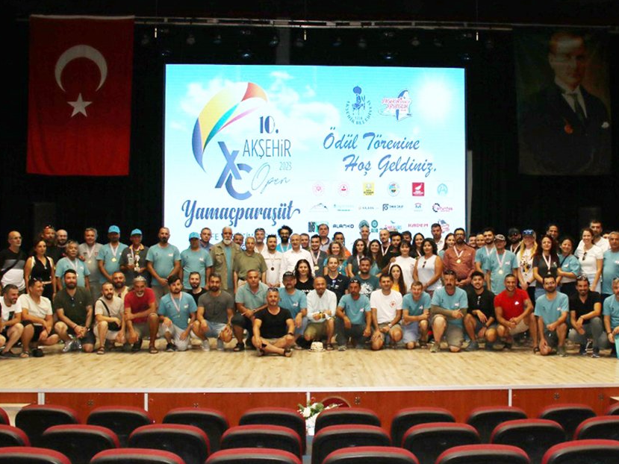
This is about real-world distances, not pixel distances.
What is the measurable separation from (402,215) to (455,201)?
885mm

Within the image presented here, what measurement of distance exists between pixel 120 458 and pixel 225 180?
31.9ft

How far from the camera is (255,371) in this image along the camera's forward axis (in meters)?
7.78

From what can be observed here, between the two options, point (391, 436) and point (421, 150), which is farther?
point (421, 150)

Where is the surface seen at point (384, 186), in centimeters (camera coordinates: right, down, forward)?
(118, -72, 1245)

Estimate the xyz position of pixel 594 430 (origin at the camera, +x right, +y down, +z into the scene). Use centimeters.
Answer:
(132, 93, 363)

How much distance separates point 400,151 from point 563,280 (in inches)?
157

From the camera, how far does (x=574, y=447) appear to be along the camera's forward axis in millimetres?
2908

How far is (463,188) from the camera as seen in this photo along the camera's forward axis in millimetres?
12558

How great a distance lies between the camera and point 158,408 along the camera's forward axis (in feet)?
22.0

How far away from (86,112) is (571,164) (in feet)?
24.6

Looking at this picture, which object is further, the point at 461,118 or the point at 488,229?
the point at 461,118

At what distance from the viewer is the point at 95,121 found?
1236cm

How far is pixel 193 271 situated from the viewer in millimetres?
10245

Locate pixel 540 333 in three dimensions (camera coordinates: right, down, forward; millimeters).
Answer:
(2616, 1150, 8928)

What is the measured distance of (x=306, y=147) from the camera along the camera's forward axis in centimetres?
1253

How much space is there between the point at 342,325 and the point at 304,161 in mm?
3761

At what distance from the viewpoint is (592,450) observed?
2.90 meters

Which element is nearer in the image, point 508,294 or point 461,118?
point 508,294

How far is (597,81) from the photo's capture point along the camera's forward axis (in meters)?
12.5

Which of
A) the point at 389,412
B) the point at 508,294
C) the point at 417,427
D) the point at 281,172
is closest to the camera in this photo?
the point at 417,427

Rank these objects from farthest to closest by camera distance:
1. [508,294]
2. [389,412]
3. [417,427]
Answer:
1. [508,294]
2. [389,412]
3. [417,427]

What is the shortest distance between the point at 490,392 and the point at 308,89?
7.13 metres
